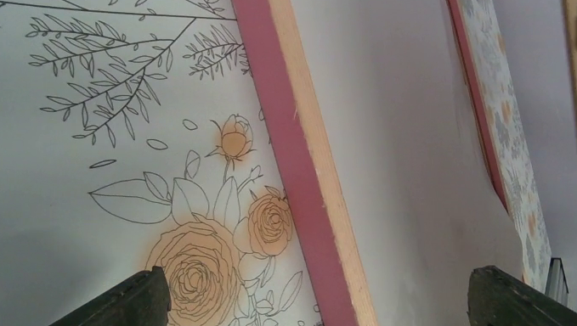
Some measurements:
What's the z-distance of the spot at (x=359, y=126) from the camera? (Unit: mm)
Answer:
222
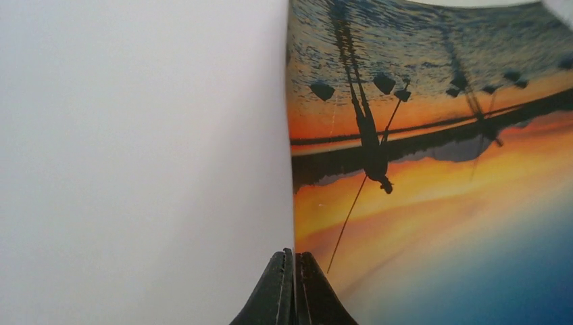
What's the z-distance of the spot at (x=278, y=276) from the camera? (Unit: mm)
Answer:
73
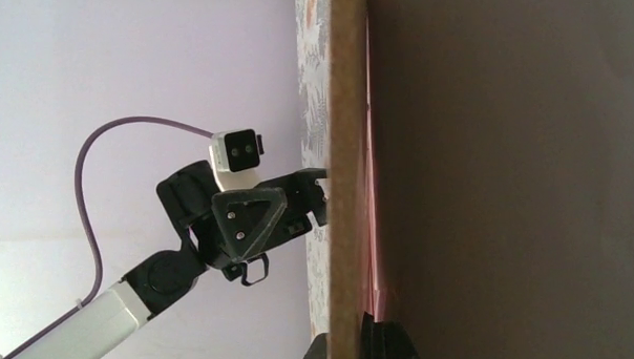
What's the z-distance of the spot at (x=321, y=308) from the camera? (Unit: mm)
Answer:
646
